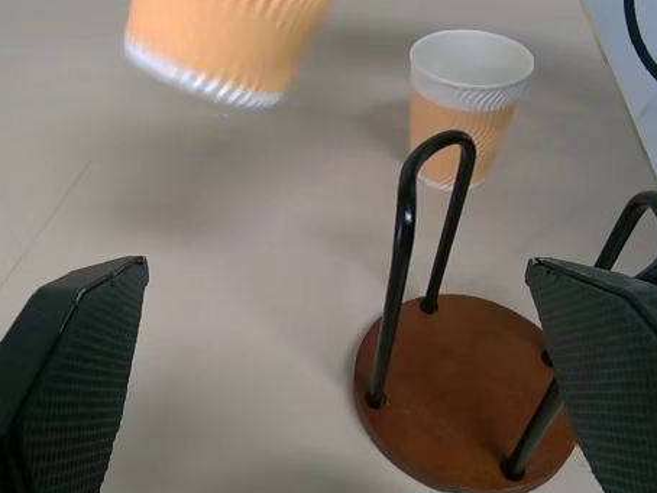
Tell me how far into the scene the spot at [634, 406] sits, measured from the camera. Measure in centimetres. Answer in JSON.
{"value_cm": 7.7}
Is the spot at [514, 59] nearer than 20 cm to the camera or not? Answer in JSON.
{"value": false}
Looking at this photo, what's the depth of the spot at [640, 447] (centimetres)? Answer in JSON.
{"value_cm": 7.6}
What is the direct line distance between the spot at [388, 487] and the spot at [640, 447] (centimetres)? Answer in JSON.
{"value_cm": 19.0}
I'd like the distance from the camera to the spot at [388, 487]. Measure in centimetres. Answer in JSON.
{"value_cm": 24.9}
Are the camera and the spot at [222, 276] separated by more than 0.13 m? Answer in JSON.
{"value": true}
